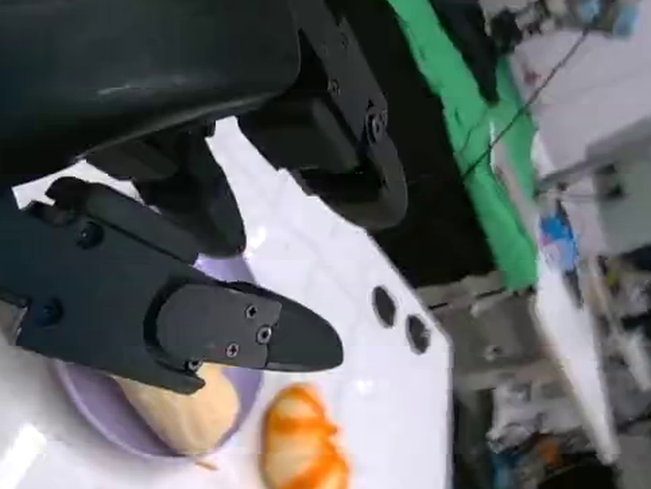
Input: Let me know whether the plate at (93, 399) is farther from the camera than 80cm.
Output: no
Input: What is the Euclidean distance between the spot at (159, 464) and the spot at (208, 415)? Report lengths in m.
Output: 0.046m
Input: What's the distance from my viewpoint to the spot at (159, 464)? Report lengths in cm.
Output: 36.4cm
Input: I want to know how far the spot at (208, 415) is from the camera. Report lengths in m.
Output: 0.369m
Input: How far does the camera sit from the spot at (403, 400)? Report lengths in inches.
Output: 24.8in
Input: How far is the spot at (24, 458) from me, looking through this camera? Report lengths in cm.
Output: 29.8cm
